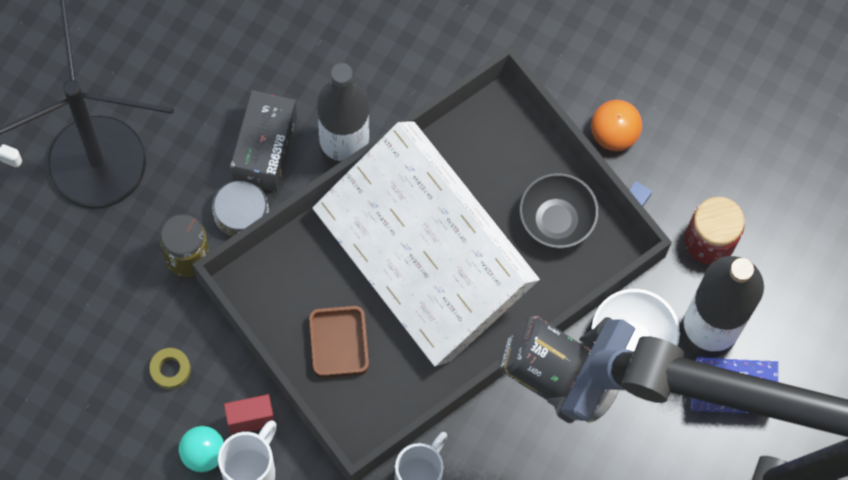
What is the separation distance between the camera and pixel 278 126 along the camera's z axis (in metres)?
3.285

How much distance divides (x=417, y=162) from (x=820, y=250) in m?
0.649

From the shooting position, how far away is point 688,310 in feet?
10.484

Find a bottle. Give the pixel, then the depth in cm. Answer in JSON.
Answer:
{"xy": [722, 306], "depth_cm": 303.6}

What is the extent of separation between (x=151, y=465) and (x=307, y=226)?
1.436 feet

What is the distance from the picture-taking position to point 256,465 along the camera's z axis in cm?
319.1

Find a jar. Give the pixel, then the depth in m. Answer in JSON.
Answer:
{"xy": [547, 362], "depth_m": 2.850}

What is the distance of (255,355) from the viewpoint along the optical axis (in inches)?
127.17

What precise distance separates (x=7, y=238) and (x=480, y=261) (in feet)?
2.416

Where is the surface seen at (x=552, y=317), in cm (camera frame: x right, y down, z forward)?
(19.6, 11.8, 327.4)

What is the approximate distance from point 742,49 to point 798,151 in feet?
0.625

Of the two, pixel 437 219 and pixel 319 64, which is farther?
pixel 319 64

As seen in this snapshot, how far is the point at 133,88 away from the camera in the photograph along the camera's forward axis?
11.087 feet

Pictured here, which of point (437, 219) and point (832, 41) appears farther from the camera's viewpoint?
point (832, 41)

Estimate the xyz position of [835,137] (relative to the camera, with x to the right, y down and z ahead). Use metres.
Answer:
(0.647, -0.161, 3.380)

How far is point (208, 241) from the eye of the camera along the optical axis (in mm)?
3303

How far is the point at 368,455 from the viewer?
10.259 feet

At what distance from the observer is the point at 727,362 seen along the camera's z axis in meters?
3.189
